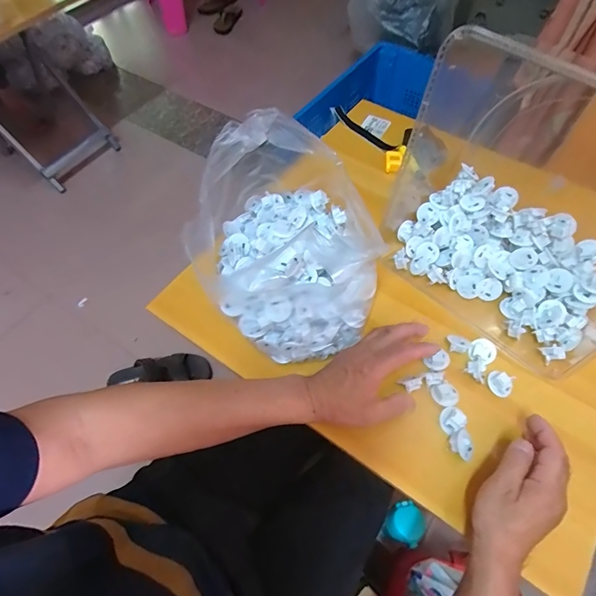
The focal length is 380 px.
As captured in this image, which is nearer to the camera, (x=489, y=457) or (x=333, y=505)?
(x=489, y=457)

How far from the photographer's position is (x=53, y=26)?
4.695 ft

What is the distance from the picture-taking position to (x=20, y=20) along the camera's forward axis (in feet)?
3.064

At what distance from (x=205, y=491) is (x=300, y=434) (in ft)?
0.465

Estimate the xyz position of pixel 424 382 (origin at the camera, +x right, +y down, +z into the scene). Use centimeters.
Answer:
(15.7, 10.5, 45.7)

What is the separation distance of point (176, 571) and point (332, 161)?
47.1 centimetres

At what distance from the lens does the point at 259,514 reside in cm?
47.2

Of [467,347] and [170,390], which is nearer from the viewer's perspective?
[170,390]

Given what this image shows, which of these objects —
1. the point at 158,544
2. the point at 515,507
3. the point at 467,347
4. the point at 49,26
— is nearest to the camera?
the point at 515,507

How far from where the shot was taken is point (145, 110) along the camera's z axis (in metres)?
1.537

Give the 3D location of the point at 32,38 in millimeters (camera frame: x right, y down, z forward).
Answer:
(-969, -953, 1443)

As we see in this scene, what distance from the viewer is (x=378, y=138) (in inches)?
28.65

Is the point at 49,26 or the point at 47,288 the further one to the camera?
the point at 49,26

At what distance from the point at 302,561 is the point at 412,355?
0.275 m

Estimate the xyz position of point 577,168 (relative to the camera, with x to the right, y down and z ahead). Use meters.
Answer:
(0.511, -0.237, 0.669)

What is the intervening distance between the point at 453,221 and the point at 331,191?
0.179 meters

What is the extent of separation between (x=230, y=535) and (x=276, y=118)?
490 mm

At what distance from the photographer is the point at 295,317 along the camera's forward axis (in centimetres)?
45.9

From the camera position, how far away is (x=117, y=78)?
167.3cm

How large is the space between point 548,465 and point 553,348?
158 mm

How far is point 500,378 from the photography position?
45.2 centimetres

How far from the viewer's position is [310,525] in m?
0.464

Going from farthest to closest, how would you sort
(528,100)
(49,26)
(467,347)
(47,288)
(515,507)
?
1. (49,26)
2. (47,288)
3. (528,100)
4. (467,347)
5. (515,507)
